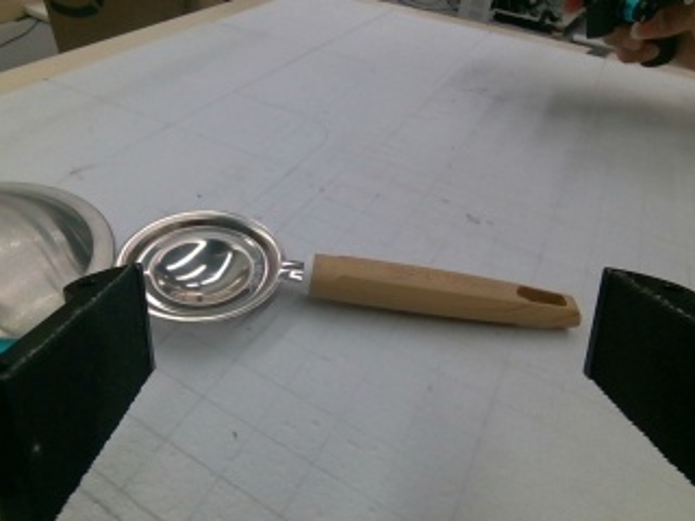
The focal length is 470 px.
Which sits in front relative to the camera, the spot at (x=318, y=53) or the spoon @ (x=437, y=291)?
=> The spoon @ (x=437, y=291).
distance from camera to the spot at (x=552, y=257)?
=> 25.9cm.
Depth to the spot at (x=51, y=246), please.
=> 21.4cm.
